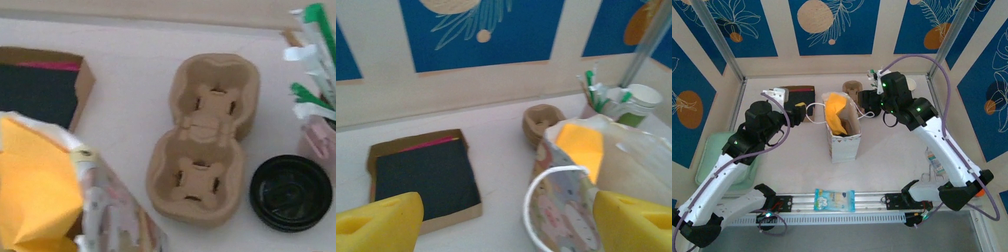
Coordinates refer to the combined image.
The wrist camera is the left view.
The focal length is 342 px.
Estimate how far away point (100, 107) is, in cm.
54.7
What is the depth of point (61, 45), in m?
0.628
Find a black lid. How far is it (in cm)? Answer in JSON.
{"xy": [290, 192], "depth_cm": 40.8}
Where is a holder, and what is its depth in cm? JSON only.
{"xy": [205, 139], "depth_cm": 39.9}
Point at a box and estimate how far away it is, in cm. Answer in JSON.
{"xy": [25, 89], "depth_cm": 56.6}
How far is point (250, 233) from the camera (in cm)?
41.9
